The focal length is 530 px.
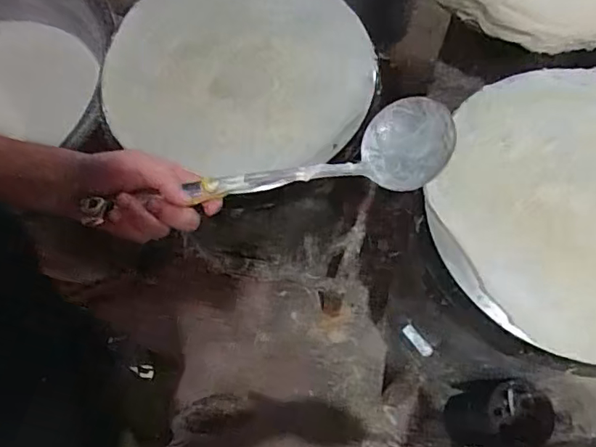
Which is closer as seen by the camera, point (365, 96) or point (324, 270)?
point (365, 96)

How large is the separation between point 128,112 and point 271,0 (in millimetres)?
274

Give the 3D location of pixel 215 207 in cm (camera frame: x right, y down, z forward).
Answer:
(-7.3, -1.5, 47.5)

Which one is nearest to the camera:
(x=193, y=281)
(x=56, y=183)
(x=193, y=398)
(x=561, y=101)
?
(x=56, y=183)

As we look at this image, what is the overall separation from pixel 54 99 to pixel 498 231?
889mm

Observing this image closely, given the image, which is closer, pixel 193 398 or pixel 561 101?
pixel 561 101

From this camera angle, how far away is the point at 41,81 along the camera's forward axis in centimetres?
106.5

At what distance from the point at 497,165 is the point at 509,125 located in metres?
0.060

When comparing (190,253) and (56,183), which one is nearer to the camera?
(56,183)

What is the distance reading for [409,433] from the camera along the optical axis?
4.331 feet

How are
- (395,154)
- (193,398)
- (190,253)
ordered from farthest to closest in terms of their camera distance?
1. (193,398)
2. (190,253)
3. (395,154)

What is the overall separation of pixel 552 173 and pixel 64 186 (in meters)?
0.556

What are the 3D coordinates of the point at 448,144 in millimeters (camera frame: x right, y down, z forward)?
(148, -78, 524)

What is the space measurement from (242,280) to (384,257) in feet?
1.318

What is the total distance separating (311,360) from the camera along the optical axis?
1.400 metres

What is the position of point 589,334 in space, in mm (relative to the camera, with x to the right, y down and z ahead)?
(328, 124, 599)

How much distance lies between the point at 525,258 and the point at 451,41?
20.82 inches

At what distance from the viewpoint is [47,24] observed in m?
1.061

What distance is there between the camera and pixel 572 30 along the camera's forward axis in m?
0.735

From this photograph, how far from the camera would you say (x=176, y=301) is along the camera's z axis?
1.486 meters

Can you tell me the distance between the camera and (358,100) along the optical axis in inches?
29.65

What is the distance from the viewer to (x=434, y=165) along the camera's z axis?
1.766ft

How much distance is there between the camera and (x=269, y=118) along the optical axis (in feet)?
2.381
